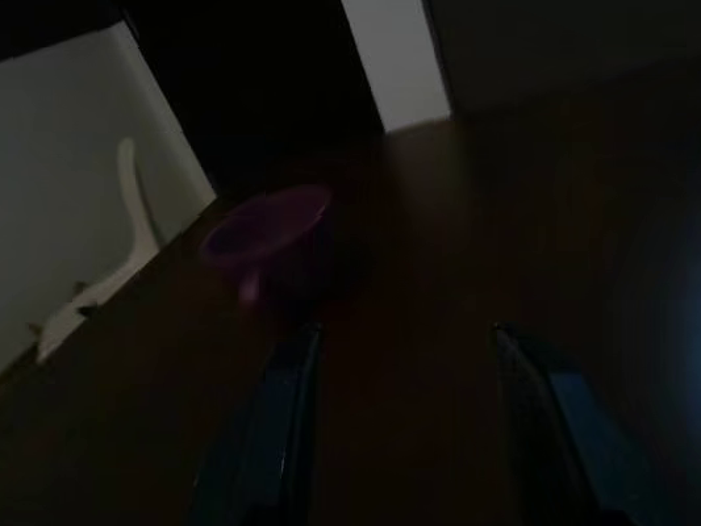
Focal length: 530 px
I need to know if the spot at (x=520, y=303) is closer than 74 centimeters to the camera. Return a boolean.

true

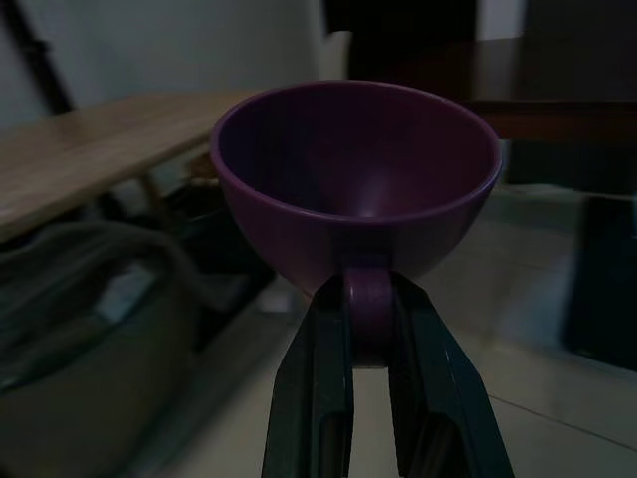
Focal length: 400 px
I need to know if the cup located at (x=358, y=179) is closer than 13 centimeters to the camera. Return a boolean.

false

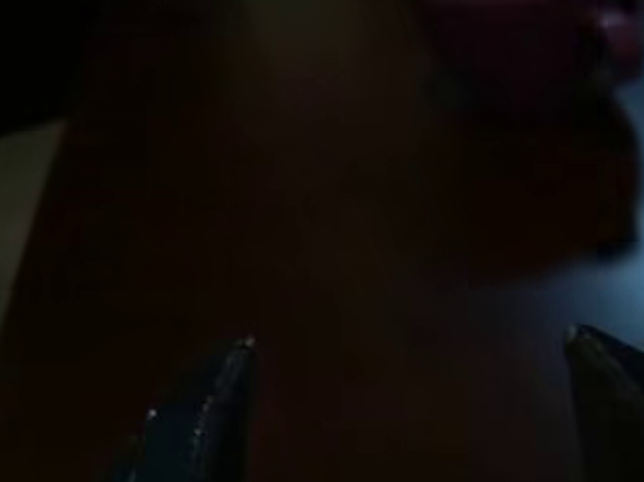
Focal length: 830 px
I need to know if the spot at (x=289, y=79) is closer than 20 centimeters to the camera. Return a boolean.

false

